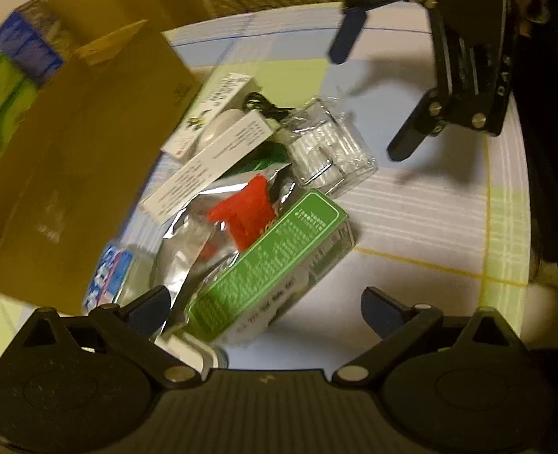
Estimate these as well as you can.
Distance of the point at (71, 217) relative to the point at (454, 103), in mm? A rough figure will do. Return JSON. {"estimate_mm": 308}
Estimate how far from the lens the point at (265, 348) is. (in mm) A rough figure will do. Return JSON. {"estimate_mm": 204}
Give the range difference of the point at (433, 131) relative to the point at (454, 103). (in mm) A rough figure will do. Return JSON. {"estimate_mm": 24}
In terms of depth, which comes first from the camera: the point at (71, 217) or the point at (19, 166)? Return JSON. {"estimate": "point at (71, 217)"}
please estimate depth for the point at (286, 106)
(in mm) A rough figure will do. Return JSON. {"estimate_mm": 298}
What's the straight distance from the point at (19, 166) over to the point at (194, 132), in mm? A rough figure will do. Return JSON. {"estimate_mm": 286}
What's the as-the-crow-flies distance from the point at (286, 106) to the point at (265, 348), in mm? A rough figure will do. Return JSON. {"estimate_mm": 238}
